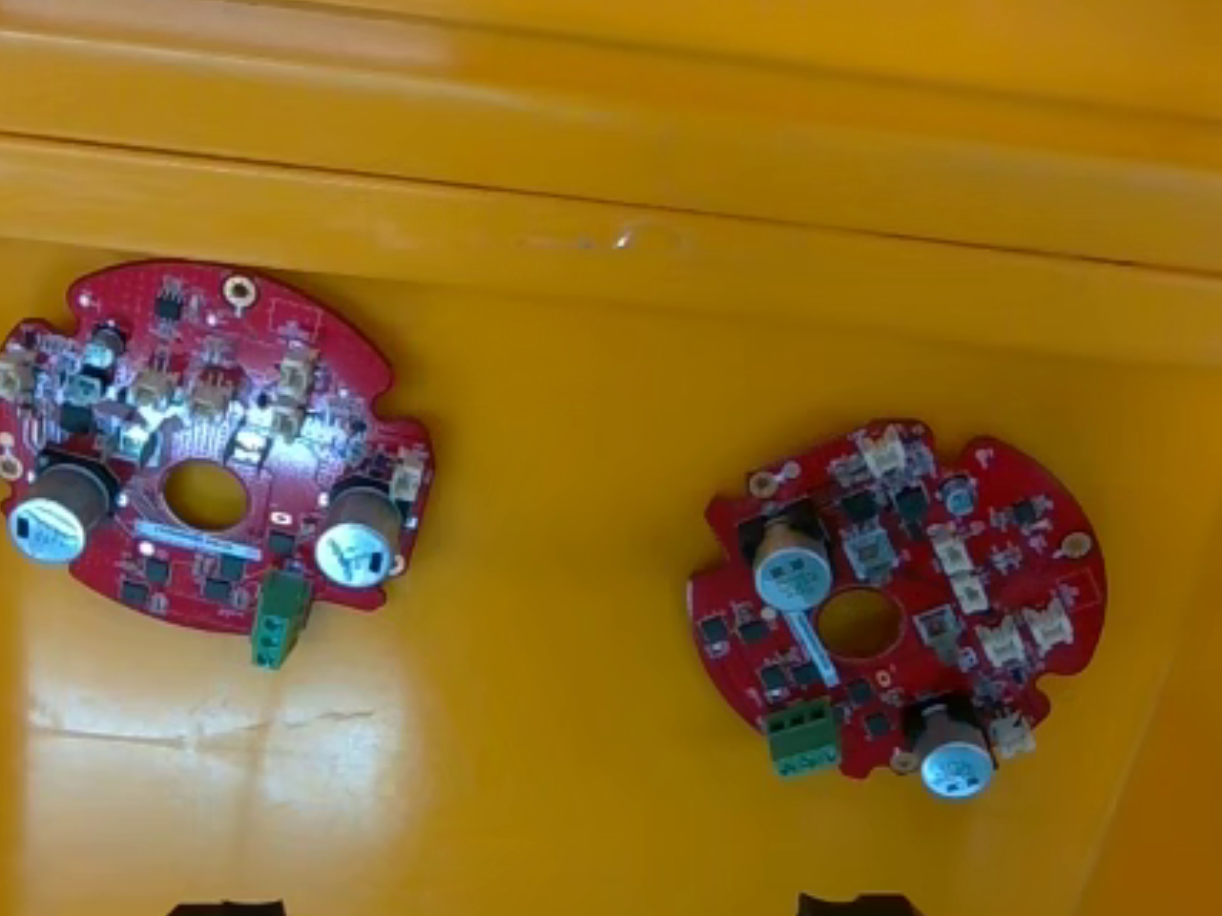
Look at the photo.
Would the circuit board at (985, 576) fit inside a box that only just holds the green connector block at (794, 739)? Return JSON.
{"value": "no"}

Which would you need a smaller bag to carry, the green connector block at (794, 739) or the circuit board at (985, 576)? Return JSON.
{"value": "the green connector block"}

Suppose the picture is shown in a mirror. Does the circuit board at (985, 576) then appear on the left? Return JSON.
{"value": "yes"}

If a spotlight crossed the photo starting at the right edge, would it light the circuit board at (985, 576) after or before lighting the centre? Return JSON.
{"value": "before"}

